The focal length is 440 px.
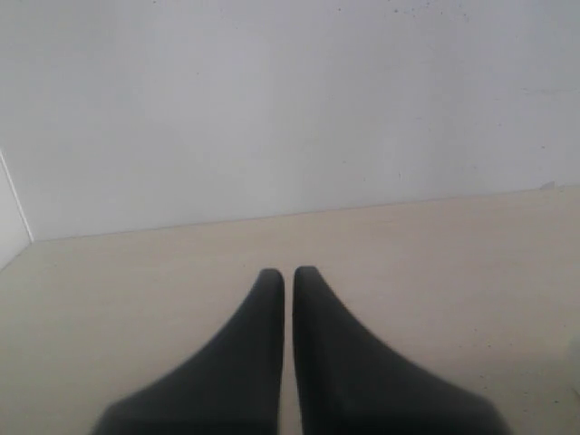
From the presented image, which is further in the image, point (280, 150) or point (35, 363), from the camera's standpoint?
point (280, 150)

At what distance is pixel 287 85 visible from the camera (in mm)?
609

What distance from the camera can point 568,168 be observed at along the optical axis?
0.661 m

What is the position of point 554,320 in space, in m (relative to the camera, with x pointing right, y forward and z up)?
(0.251, 0.426, -0.116)

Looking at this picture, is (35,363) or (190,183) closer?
(35,363)

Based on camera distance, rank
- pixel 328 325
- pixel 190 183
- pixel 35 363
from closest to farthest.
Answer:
pixel 328 325
pixel 35 363
pixel 190 183

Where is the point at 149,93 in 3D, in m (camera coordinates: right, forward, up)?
(-0.188, 0.611, 0.141)

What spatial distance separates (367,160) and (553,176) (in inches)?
10.88

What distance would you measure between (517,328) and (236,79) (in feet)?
1.444

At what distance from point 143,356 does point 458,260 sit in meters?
0.364

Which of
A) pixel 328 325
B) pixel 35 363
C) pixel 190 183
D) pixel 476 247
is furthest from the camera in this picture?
pixel 190 183

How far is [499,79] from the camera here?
1.994 ft

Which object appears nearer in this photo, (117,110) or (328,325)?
(328,325)

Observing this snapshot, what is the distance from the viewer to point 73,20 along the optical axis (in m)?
0.572

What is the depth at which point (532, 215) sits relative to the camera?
61.8 centimetres

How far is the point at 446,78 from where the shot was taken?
23.88 inches

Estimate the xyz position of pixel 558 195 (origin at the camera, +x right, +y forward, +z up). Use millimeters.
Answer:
(397, 663, 3)

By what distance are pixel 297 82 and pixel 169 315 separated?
34.1 centimetres

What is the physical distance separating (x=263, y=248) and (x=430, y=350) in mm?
267

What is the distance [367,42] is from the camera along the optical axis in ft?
1.921

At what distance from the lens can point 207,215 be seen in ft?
2.278

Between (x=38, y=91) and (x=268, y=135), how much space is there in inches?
12.42

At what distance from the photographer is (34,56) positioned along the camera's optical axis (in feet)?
1.937
